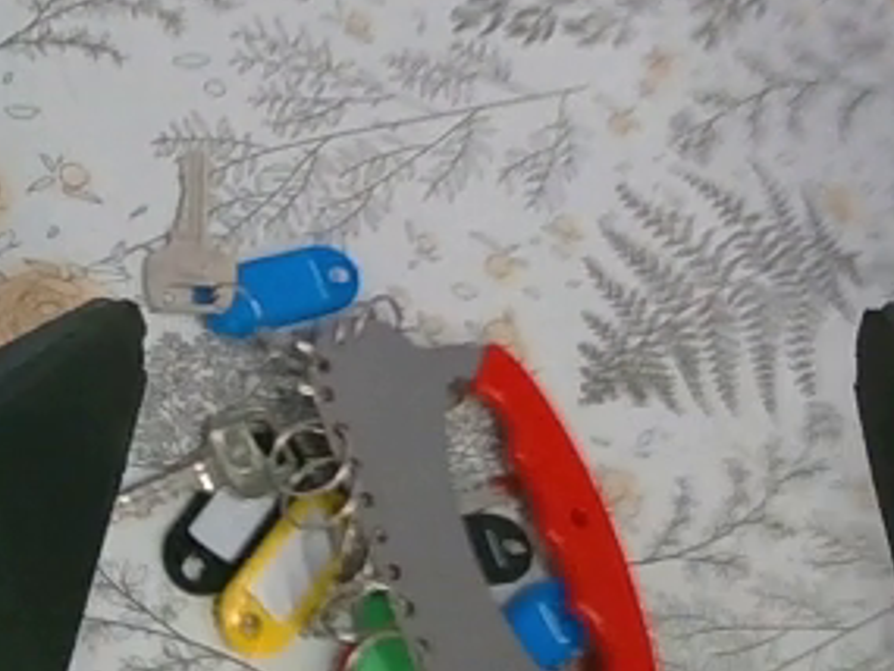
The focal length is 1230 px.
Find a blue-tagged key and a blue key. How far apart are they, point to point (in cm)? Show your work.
Blue-tagged key: at (302, 283), depth ≈ 35.0 cm
Blue key: at (537, 612), depth ≈ 34.3 cm
Offset across the image ≈ 11.4 cm
Depth offset = 35.0 − 34.3 = 0.7 cm
Total distance = √(offset across the image² + depth offset²) = √(11.4² + 0.7²) = 11.4 cm
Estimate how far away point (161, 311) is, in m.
0.335
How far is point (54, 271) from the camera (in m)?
0.326
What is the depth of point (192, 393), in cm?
33.0
